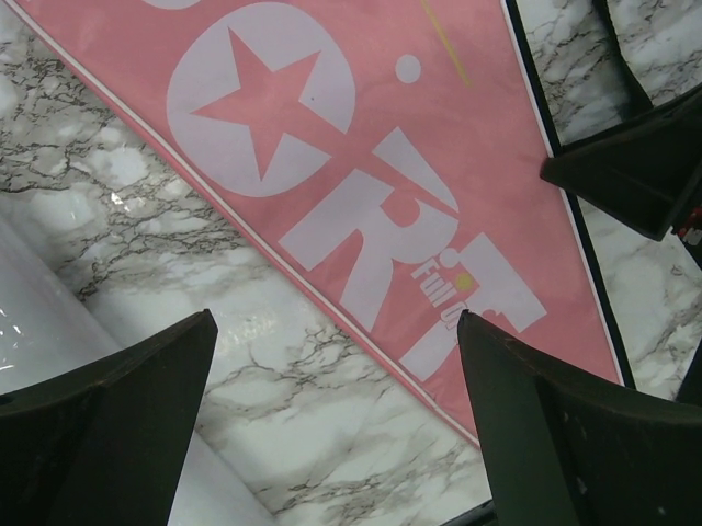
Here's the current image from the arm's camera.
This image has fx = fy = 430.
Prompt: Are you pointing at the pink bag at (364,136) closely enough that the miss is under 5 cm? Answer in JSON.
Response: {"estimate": true}

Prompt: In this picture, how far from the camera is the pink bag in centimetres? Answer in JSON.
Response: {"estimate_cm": 26.0}

